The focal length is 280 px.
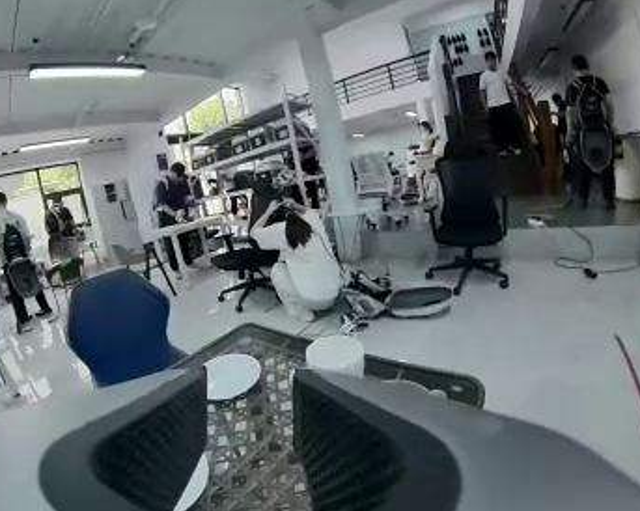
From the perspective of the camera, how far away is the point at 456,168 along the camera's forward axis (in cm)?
234.4

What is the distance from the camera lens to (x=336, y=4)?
2.315m

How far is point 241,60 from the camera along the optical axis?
3145mm

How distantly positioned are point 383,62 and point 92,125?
772.2 cm

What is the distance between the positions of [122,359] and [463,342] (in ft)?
5.779

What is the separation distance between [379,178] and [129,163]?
15.031 feet

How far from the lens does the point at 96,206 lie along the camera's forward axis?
398.8 centimetres

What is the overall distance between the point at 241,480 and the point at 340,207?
112.32 inches

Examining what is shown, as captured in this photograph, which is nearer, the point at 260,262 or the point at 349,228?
the point at 260,262

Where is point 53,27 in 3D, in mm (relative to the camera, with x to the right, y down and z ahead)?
(-2179, -1997, 1263)

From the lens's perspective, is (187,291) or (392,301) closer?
(392,301)

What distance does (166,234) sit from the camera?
9.727ft

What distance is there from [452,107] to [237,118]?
442.6 centimetres

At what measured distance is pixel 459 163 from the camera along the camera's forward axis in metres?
2.322

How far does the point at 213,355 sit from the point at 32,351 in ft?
9.247

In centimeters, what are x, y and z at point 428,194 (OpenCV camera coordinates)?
(194.2, -104.3, 496.4)

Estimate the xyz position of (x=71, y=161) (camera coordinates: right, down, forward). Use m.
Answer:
(-4.537, -1.745, 3.761)

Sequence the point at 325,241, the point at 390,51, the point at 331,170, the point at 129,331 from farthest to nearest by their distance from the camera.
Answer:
the point at 390,51 → the point at 331,170 → the point at 325,241 → the point at 129,331

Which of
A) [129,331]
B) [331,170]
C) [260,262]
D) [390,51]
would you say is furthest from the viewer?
[390,51]

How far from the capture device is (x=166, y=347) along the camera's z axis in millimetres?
1095

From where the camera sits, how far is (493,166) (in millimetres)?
2170

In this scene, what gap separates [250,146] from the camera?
10.061 feet
